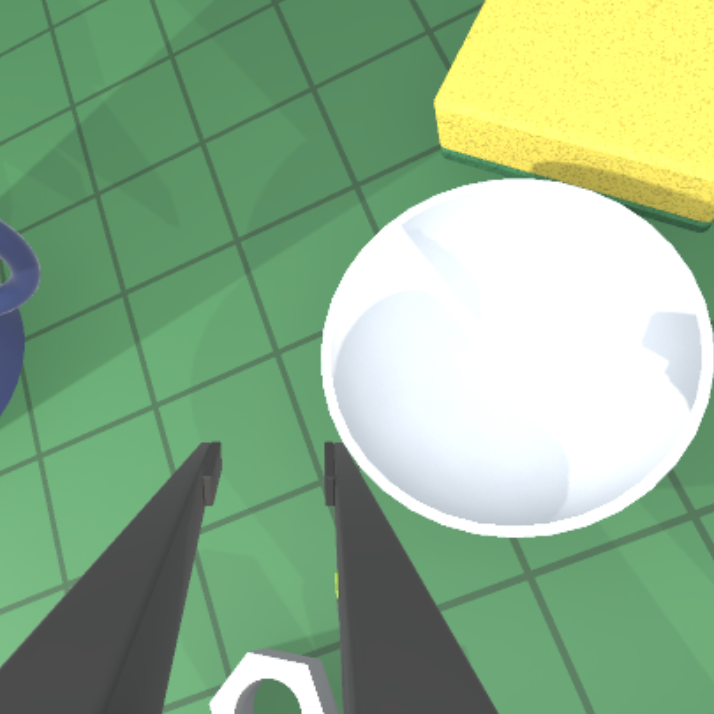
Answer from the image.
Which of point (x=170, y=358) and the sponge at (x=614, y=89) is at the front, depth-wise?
Should be the sponge at (x=614, y=89).
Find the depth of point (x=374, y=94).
0.277 meters.
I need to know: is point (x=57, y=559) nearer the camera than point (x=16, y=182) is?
yes
